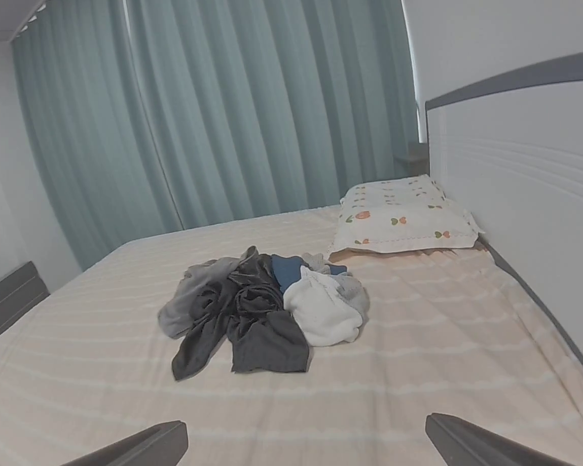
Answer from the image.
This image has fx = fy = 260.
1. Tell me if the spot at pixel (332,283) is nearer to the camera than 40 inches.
Yep.
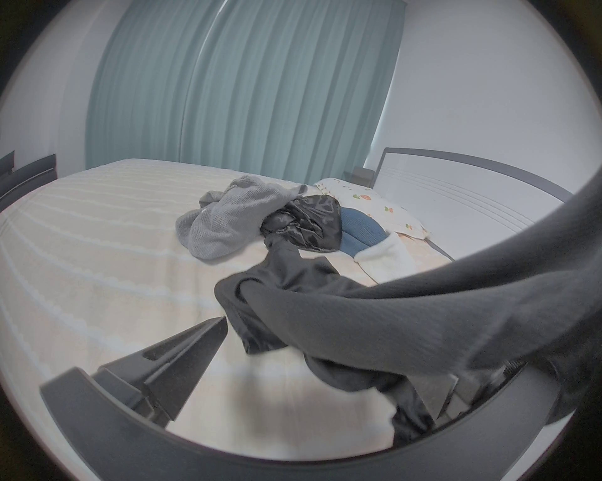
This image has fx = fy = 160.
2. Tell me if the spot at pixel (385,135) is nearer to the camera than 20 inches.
Nope.
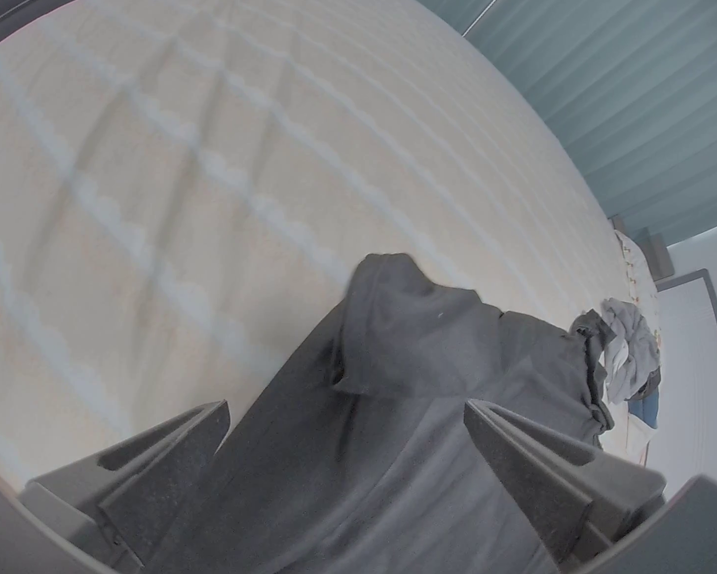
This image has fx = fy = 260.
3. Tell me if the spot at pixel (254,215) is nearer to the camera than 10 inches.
Yep.
